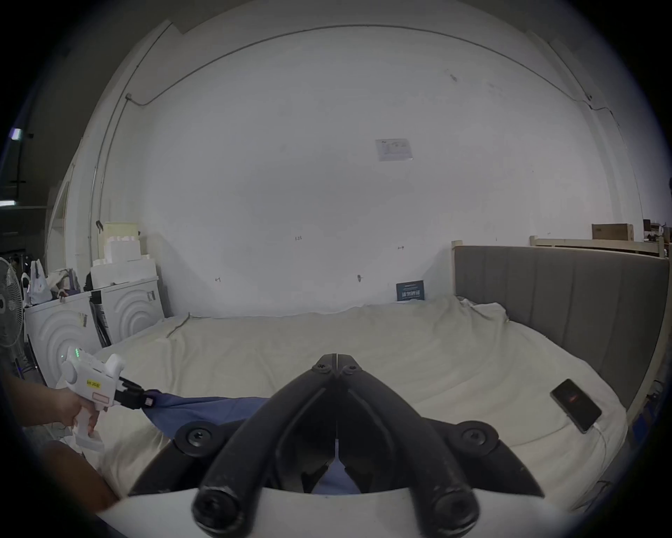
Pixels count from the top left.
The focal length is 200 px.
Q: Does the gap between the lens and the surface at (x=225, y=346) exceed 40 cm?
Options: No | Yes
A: Yes
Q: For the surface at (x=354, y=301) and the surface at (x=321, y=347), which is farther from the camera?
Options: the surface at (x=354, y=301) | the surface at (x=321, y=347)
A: the surface at (x=354, y=301)
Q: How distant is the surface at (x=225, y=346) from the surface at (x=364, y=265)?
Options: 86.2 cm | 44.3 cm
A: 86.2 cm
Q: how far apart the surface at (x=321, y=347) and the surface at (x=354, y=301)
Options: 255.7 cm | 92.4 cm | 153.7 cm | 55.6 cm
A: 55.6 cm
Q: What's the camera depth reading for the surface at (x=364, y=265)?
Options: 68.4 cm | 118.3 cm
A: 118.3 cm
